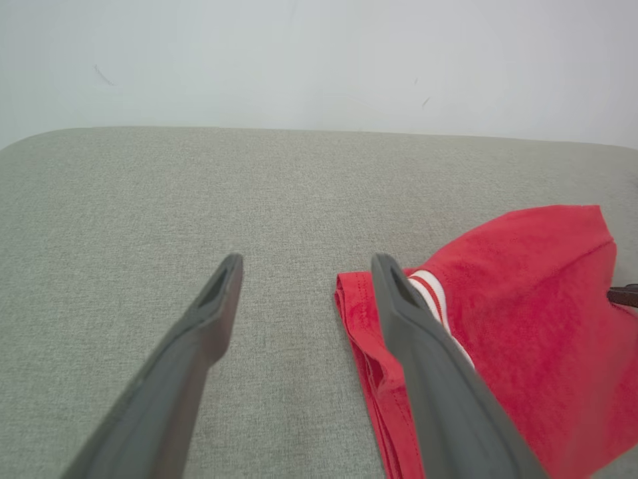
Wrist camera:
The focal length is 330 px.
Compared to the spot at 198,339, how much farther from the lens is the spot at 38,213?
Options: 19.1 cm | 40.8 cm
19.1 cm
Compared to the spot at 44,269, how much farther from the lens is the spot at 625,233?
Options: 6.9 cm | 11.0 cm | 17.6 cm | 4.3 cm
11.0 cm
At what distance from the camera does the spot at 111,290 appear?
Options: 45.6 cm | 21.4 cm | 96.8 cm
21.4 cm
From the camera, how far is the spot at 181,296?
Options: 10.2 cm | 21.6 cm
21.6 cm
